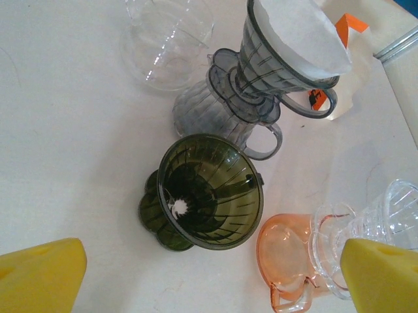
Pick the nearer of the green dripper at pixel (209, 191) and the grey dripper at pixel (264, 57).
Going with the grey dripper.

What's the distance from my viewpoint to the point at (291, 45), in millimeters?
Around 183 mm.

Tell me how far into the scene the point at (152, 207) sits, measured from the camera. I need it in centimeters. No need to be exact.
25 cm, roughly.

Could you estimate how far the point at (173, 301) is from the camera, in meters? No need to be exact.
Looks like 0.25 m.

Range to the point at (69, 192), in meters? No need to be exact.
The camera is 0.24 m from the point at (69, 192).

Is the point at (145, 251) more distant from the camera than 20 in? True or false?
false

